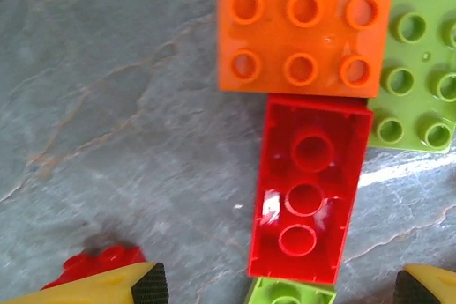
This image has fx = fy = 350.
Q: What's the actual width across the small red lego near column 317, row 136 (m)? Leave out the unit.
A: 0.031
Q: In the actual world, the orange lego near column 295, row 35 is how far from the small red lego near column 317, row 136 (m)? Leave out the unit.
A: 0.030
